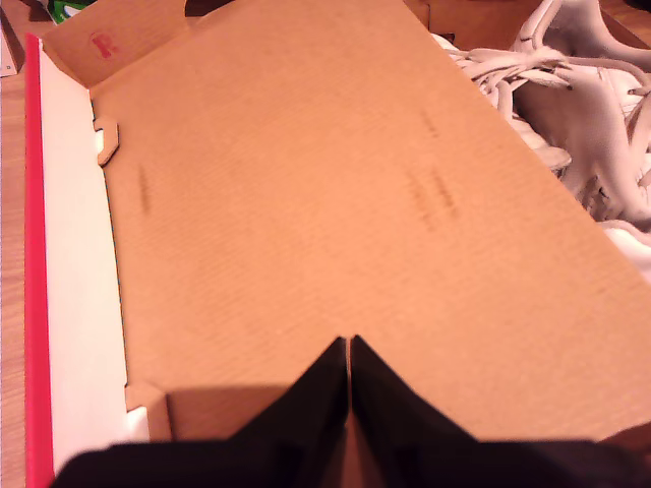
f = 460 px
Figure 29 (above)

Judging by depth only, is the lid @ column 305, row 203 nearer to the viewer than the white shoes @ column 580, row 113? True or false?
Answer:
true
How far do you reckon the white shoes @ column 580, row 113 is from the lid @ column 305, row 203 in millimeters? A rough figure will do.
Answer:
roughly 171mm
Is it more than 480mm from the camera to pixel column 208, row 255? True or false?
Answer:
false
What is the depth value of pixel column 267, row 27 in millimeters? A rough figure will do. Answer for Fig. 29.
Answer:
roughly 289mm
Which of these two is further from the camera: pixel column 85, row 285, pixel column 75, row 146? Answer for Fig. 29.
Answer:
pixel column 75, row 146
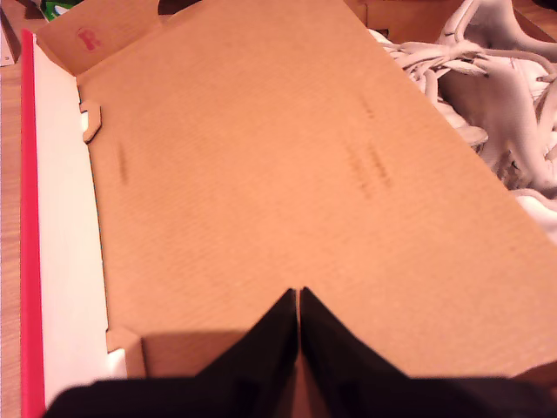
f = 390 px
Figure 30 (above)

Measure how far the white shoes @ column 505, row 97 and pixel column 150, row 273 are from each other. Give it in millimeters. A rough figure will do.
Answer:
roughly 245mm
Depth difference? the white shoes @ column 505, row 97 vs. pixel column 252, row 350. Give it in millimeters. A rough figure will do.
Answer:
roughly 168mm
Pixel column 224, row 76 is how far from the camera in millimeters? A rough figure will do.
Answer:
roughly 263mm
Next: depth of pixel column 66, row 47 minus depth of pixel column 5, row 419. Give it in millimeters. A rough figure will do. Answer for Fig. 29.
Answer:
roughly 103mm
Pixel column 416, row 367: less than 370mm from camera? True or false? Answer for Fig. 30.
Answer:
true
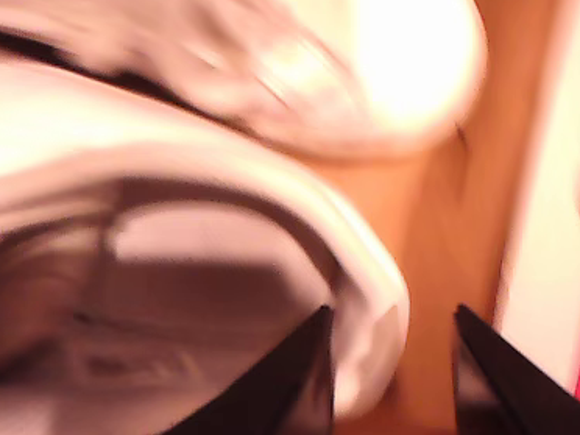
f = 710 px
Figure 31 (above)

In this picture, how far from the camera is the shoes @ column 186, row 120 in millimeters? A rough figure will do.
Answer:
roughly 174mm
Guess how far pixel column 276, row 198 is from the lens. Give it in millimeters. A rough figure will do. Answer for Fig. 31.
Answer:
roughly 194mm
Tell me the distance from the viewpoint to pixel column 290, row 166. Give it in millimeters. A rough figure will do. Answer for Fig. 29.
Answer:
roughly 229mm
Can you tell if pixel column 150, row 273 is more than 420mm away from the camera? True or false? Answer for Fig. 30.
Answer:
false
